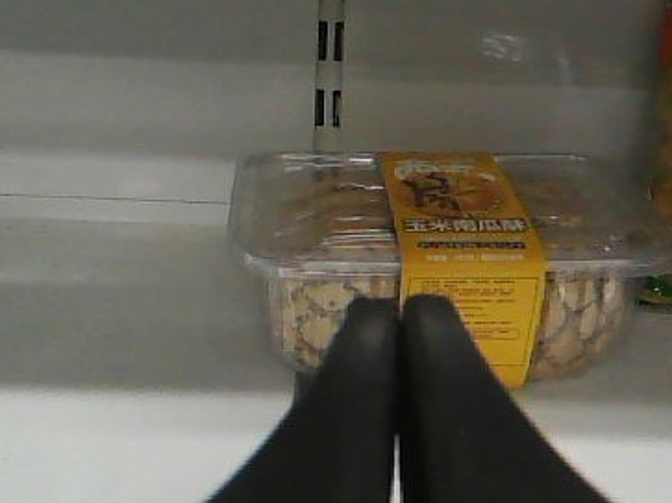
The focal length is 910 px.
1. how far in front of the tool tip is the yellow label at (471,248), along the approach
The yellow label at (471,248): 0.301 m.
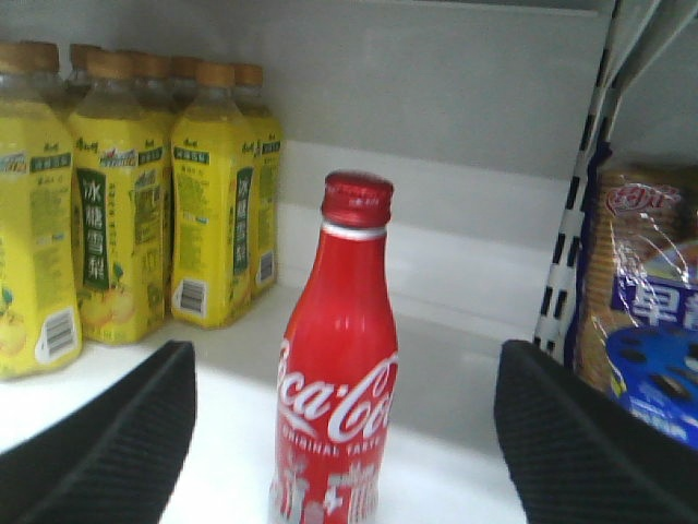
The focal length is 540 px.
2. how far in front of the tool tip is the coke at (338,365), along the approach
The coke at (338,365): 0.087 m.
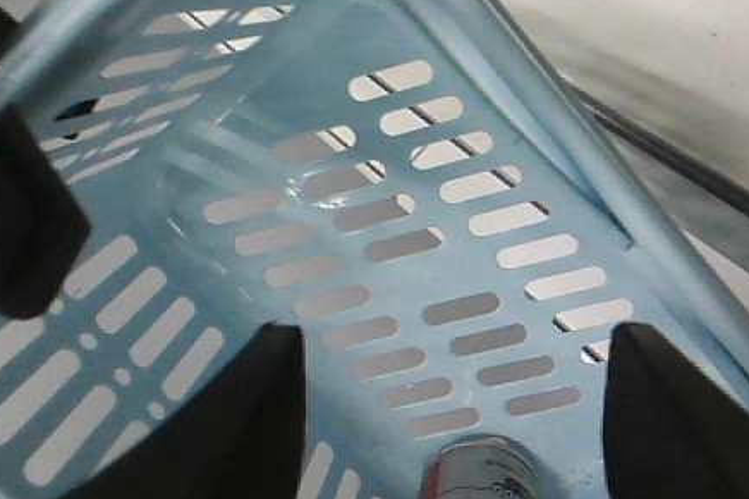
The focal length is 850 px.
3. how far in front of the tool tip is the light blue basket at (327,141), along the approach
The light blue basket at (327,141): 0.177 m.
